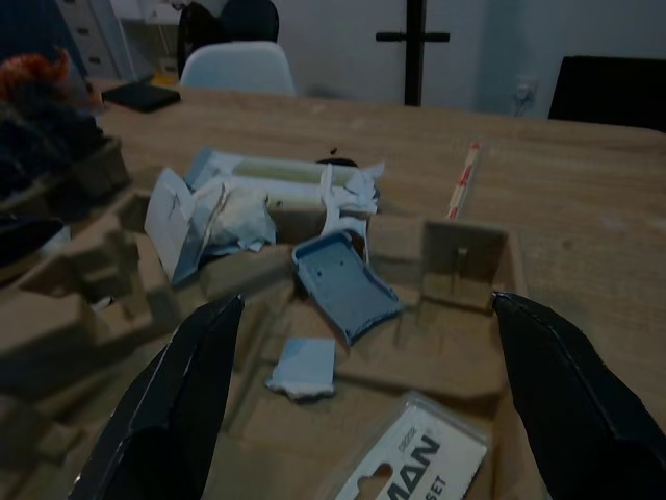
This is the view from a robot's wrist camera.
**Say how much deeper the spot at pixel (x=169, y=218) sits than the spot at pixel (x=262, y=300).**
4 cm.

